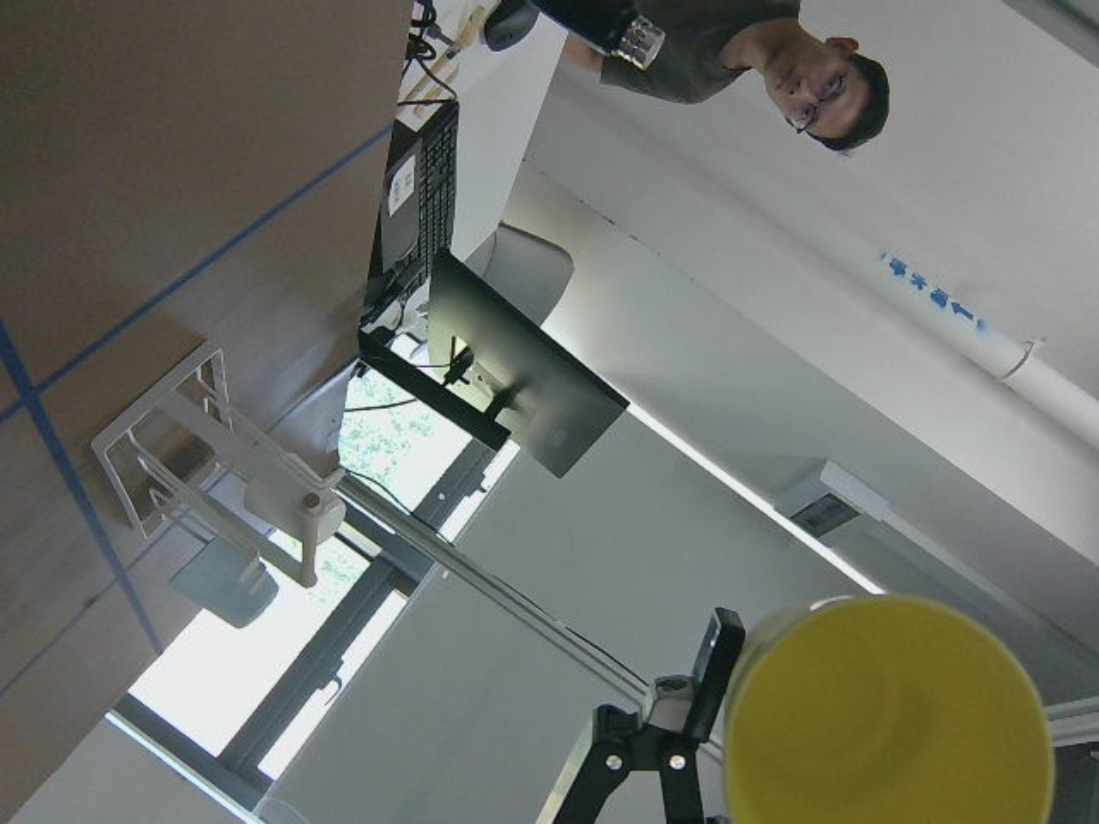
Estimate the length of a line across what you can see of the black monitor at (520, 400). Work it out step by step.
Actual span: about 31.0 cm
Endpoints: (428, 324), (583, 452)
Apparent span = sqrt((583 - 428)^2 + (452 - 324)^2) = 201 px
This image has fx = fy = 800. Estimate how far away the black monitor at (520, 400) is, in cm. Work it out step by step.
Distance = focal length * actual span / apparent span = 800 * 31.0 / 201 = 123.4 cm
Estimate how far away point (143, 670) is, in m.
1.16
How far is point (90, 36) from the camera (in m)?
0.39
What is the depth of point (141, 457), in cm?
70.5
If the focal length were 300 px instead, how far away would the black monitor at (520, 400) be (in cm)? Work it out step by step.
Distance = focal length * actual span / apparent span = 300 * 31.0 / 201 = 46.3 cm
